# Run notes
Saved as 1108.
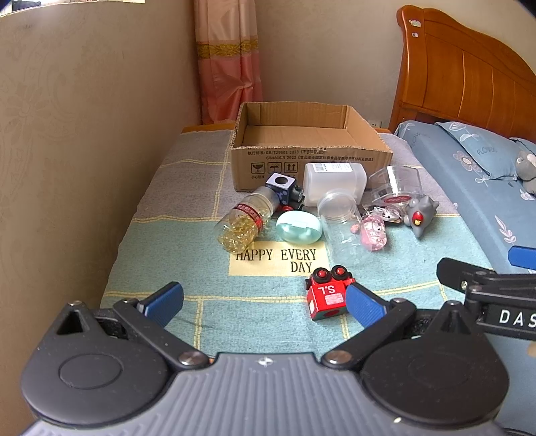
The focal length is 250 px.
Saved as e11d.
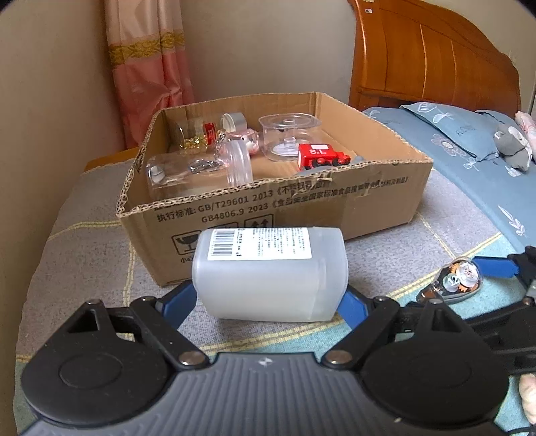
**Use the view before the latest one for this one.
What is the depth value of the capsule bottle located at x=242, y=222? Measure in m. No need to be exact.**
0.29 m

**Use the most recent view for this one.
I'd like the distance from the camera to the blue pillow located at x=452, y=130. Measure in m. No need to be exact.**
0.69 m

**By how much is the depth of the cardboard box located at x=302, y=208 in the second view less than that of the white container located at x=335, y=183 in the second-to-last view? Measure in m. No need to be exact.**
0.16 m

